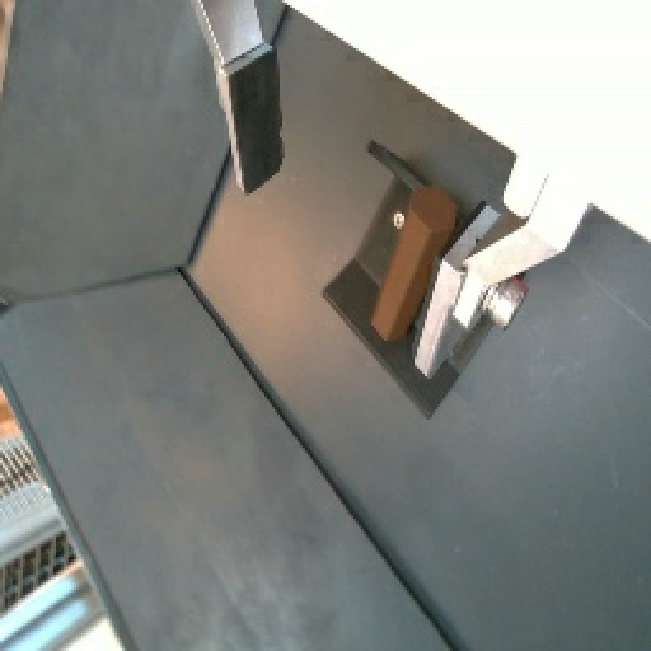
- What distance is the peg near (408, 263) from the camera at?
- 27.0 cm.
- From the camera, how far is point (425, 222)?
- 24.6 cm.
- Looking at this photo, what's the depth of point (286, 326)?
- 41.4 cm.
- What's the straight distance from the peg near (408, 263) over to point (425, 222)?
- 2.9 cm.
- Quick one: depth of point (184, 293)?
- 46.9 cm.
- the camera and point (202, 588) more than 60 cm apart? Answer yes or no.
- No.
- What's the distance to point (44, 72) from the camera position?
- 37.5 cm.
